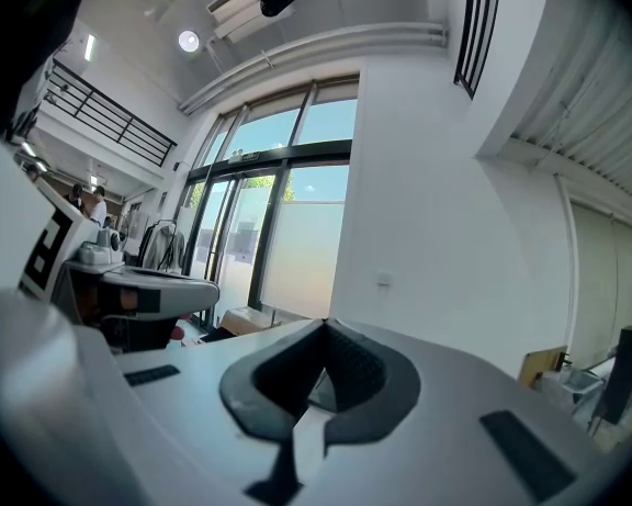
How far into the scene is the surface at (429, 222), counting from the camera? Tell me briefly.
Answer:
Maybe 1043 mm.
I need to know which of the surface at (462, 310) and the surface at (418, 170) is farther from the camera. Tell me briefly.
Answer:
Farther: the surface at (418, 170)
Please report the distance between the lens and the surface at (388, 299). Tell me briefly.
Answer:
Approximately 1090 mm.
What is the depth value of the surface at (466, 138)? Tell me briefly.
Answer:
The surface at (466, 138) sits about 947 mm away.
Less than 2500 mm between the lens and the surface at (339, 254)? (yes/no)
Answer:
yes
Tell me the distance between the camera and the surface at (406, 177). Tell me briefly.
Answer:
It's about 1136 mm away.
